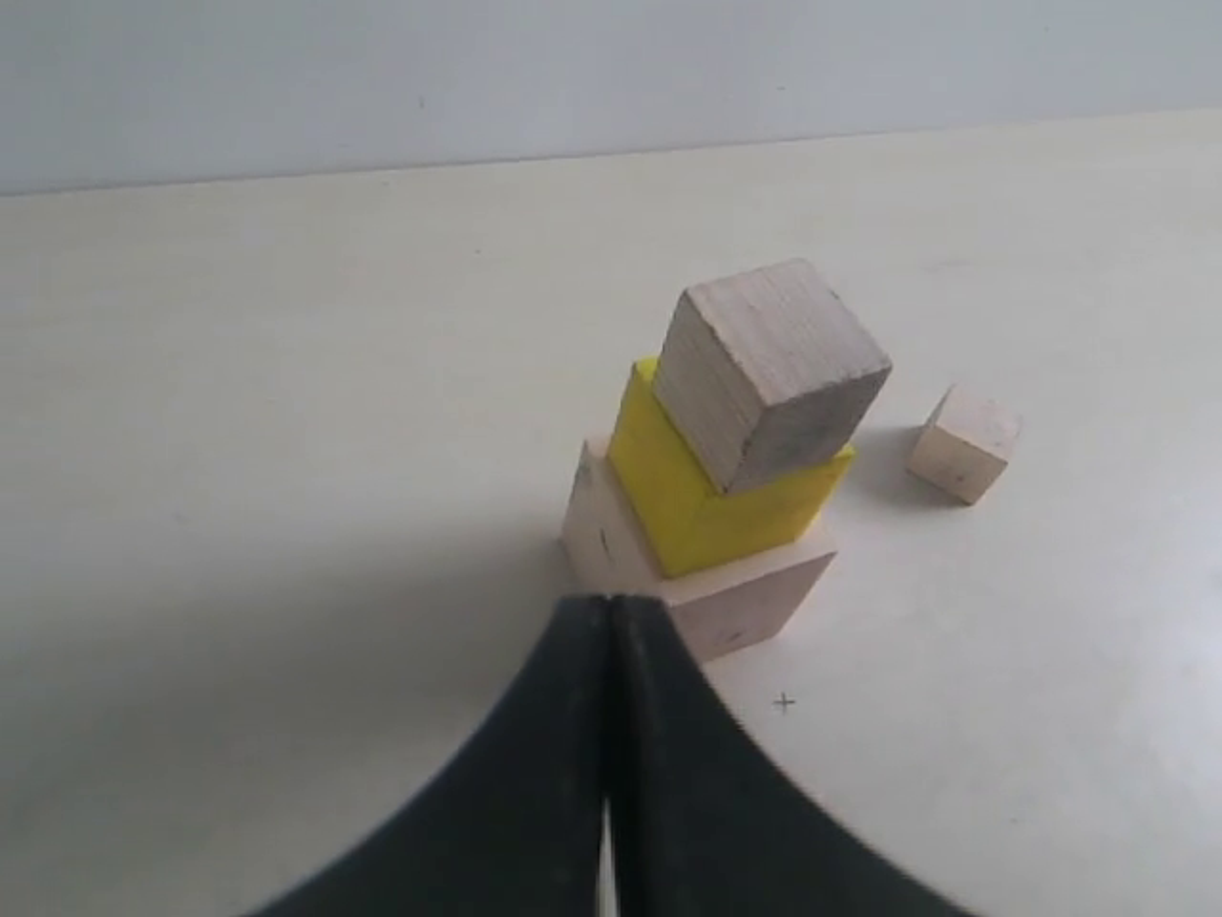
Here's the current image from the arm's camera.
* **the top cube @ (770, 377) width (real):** 6.5 centimeters
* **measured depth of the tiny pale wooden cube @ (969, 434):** 48.0 centimeters
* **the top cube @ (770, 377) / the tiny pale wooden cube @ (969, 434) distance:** 24.6 centimeters
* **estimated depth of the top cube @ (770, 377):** 27.6 centimeters
